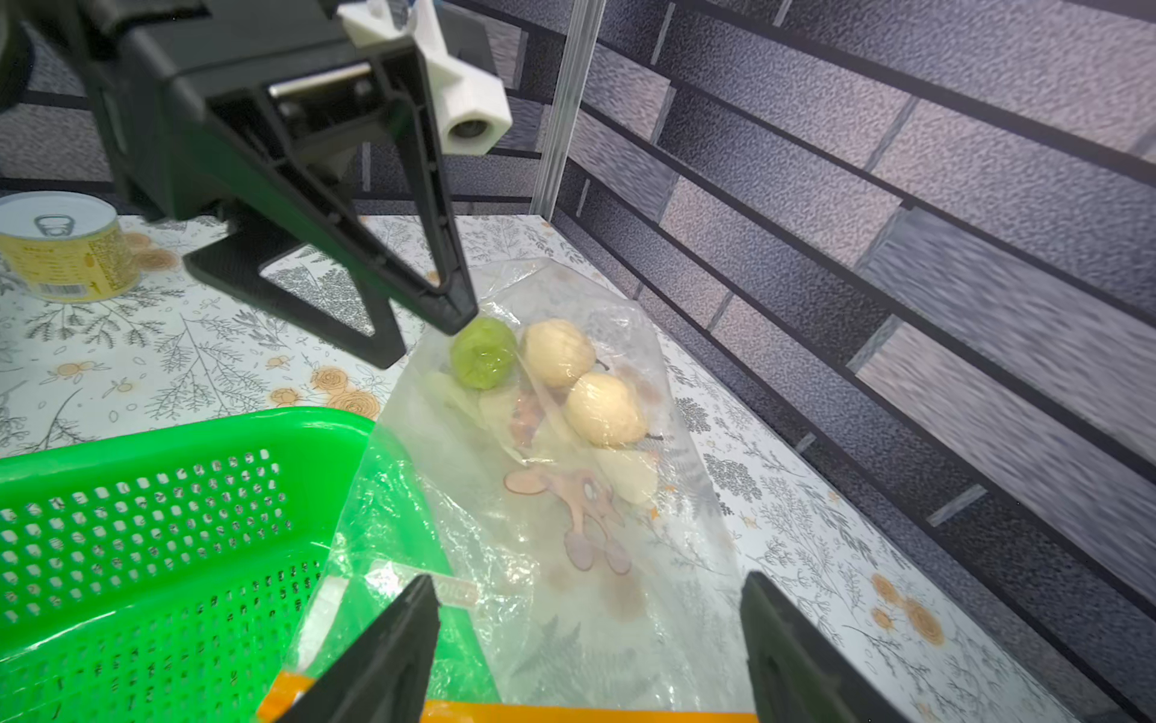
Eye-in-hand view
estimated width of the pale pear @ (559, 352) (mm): 71
